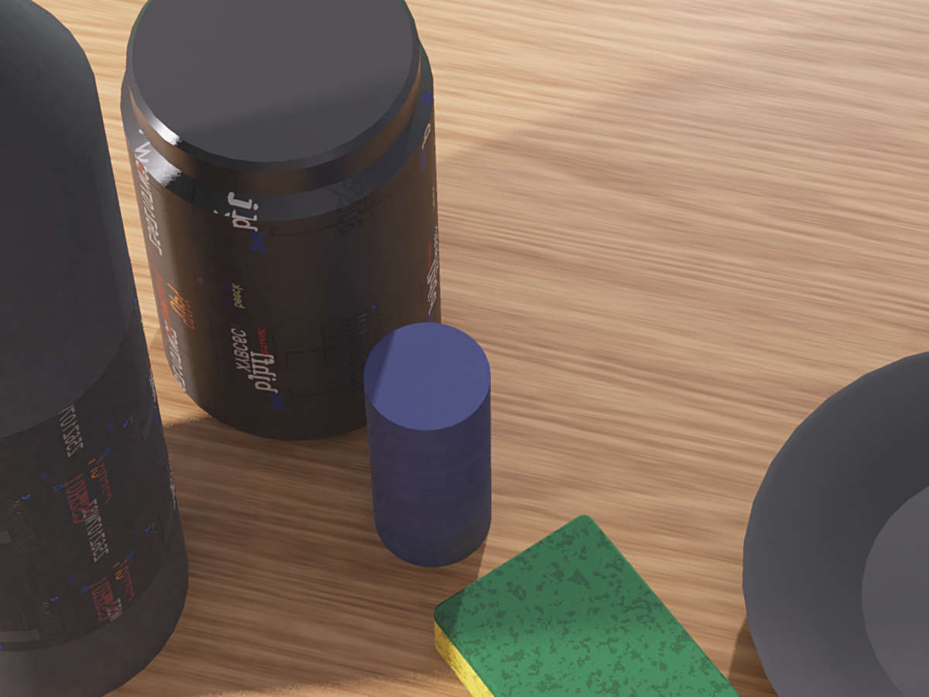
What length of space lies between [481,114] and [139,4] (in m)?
0.128

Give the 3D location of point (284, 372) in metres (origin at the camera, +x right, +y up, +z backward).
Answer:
(-0.054, -0.007, -0.864)

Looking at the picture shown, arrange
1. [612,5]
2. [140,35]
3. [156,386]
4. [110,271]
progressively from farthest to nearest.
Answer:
[612,5]
[156,386]
[140,35]
[110,271]

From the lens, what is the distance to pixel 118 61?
38.87 inches

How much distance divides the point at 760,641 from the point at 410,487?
11.2 centimetres

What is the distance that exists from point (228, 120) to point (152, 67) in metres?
0.029

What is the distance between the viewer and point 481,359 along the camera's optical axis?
824mm

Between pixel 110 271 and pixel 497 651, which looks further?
pixel 497 651

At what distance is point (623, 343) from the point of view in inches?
36.34

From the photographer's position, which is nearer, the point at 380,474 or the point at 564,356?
the point at 380,474

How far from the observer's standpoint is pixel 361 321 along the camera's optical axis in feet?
2.795

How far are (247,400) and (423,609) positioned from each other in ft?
0.275

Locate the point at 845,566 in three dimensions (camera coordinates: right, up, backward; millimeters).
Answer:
(115, -66, -871)

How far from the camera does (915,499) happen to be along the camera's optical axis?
886 millimetres

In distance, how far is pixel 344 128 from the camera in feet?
2.591

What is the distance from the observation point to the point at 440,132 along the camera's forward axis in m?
0.970

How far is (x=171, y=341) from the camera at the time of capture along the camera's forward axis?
0.889 metres
